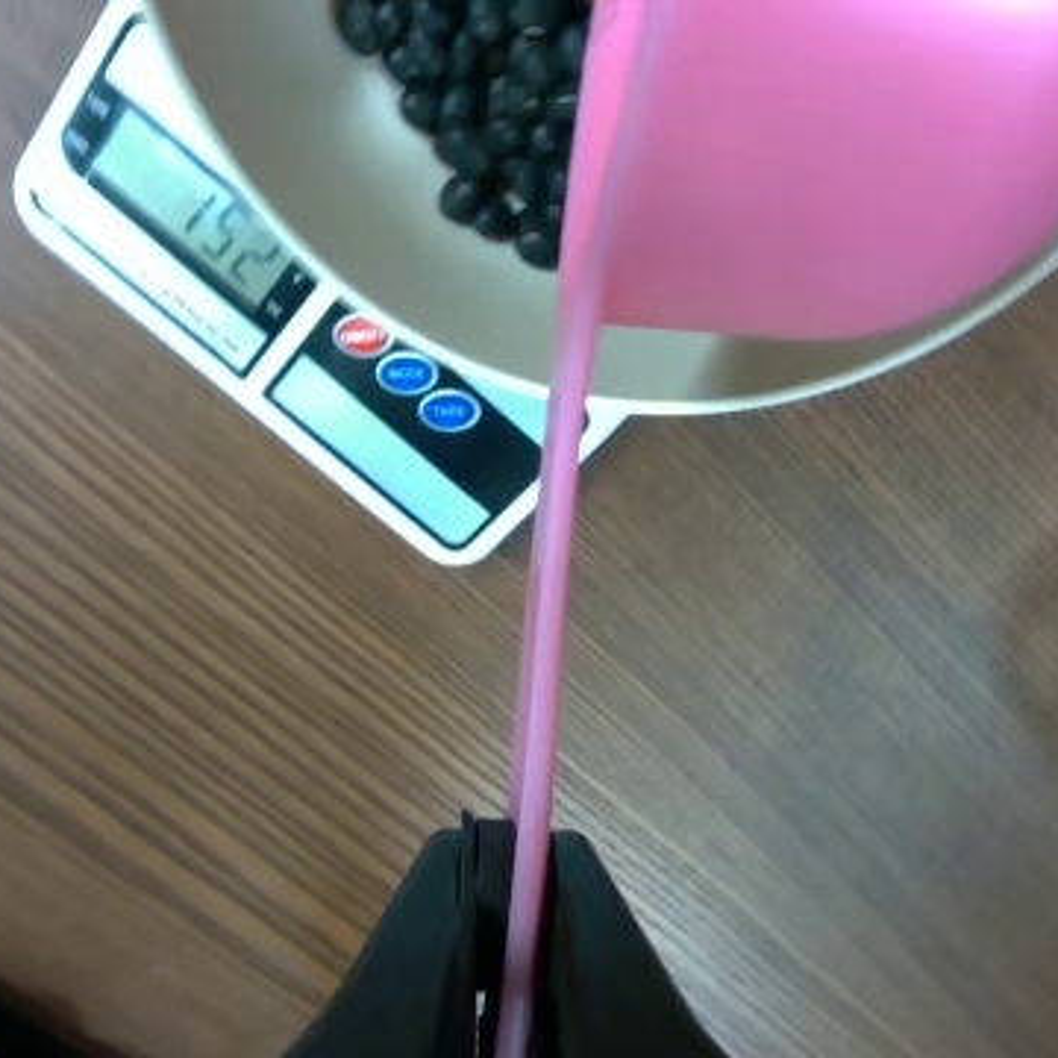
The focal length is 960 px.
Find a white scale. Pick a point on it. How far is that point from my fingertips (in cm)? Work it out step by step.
Where the fingertips would meet: at (511, 877), depth ≈ 9.5 cm
White scale: at (421, 439), depth ≈ 24.9 cm
Forward = object depth - fingertip depth = 24.9 - 9.5 = 15.4 cm
Right of the fingertips ≈ -2.4 cm
Down from the fingertips ≈ -5.8 cm
Total distance = sqrt(forward^2 + right^2 + down^2) = sqrt(15.4^2 + (-2.4)^2 + (-5.8)^2) = 16.6 cm
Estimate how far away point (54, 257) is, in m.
0.254
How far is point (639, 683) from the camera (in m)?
0.295
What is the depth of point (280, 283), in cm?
23.5
